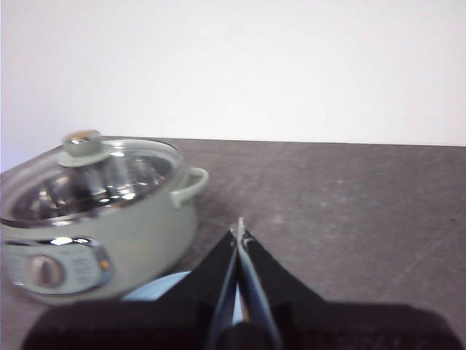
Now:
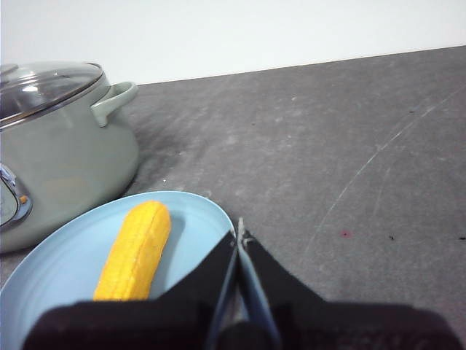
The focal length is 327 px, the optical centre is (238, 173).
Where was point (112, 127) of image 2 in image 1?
[183, 209]
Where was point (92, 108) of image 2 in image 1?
[171, 194]
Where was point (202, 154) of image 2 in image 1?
[251, 230]
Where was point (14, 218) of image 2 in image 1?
[96, 284]
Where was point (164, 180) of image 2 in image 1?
hidden
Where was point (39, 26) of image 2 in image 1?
[118, 80]
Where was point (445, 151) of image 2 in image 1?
out of view
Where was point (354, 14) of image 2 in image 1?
[405, 105]
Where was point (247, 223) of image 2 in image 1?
hidden
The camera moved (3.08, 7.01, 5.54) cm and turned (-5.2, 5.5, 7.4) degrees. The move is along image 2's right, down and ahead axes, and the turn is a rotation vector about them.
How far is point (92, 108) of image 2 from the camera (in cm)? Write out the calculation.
Match in image 1: (171, 194)
Lens distortion: small
Without the rotation = (171, 194) rotated by (5.2, -5.5, -7.4) degrees = (139, 175)
Disparity in y = 175 - 108 = 67 px
Pixels from centre = 175 - 173 = 2 px
Depth = (focal length · move down - pixels from centre · move ahead) / disparity = (327 · 7.01 - 2 · 5.54) / 67 = (2292.27 - 11.08) / 67 = 2281.19 / 67 = 34.0 cm
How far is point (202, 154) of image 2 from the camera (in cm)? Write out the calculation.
Match in image 1: (251, 230)
Lens distortion: small
Without the rotation = (251, 230) rotated by (5.2, -5.5, -7.4) degrees = (225, 200)
Disparity in y = 200 - 154 = 46 px
Pixels from centre = 200 - 173 = 27 px
Depth = (focal length · move down - pixels from centre · move ahead) / disparity = (327 · 7.01 - 27 · 5.54) / 46 = (2292.27 - 149.58) / 46 = 2142.69 / 46 = 46.6 cm
